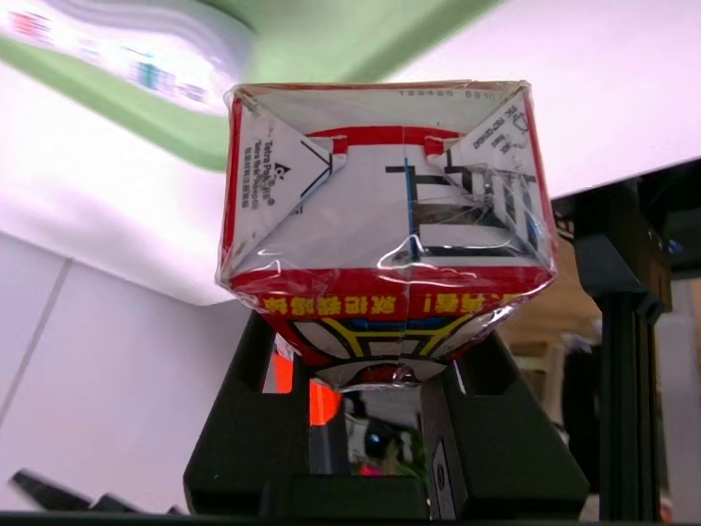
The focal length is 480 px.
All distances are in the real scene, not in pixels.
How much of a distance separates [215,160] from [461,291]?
282 mm

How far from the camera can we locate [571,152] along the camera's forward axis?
25.1 centimetres

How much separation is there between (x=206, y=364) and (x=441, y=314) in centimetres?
72.5

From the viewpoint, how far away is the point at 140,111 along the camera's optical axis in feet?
0.932

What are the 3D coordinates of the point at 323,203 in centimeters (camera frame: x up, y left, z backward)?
(0.8, 0.4, -6.3)

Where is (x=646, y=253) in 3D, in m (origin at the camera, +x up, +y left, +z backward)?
(0.007, -0.218, -0.366)

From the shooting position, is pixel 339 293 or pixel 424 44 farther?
pixel 424 44

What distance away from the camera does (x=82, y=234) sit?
525 mm

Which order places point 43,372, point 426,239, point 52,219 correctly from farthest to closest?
point 43,372
point 52,219
point 426,239

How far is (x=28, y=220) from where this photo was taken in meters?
0.518

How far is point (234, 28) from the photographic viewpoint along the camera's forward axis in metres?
0.195

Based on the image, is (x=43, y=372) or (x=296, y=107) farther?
(x=43, y=372)

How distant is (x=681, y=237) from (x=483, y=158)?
46.5 cm

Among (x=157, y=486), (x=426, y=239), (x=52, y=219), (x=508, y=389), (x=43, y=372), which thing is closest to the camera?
(x=426, y=239)

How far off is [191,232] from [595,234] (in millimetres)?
345

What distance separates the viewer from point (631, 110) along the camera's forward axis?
0.219 metres

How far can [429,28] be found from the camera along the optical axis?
0.195 metres

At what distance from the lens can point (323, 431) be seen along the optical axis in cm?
55.0

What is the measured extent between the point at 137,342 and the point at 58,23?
0.568 meters

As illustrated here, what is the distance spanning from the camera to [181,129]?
29.5 cm

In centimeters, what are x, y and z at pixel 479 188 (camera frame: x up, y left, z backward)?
(1.0, -1.7, -6.4)

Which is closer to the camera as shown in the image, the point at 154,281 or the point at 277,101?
the point at 277,101
